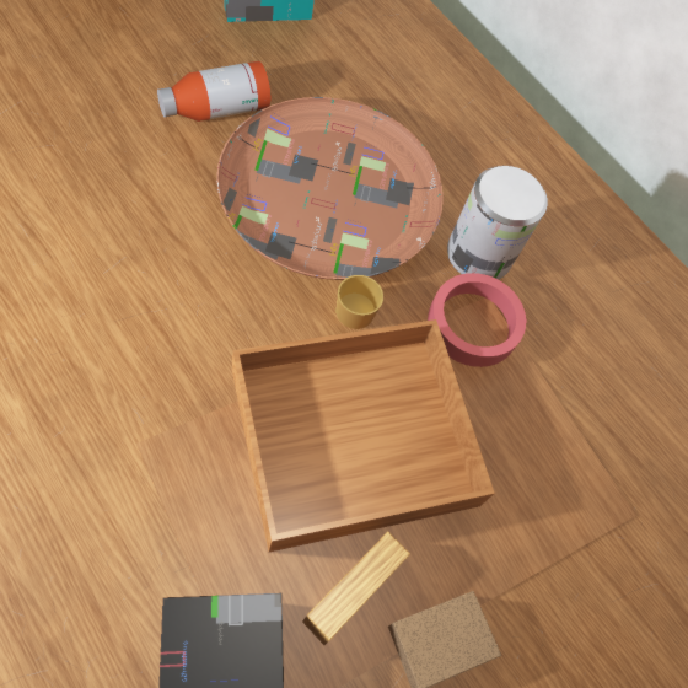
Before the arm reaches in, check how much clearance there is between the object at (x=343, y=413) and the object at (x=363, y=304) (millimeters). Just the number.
21
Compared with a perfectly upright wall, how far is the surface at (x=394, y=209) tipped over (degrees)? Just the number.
90
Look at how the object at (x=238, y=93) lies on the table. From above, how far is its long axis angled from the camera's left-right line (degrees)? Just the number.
22
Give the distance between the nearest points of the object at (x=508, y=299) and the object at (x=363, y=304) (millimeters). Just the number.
53
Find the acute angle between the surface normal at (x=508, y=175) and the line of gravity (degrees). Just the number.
0
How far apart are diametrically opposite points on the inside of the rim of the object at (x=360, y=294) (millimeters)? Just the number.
43
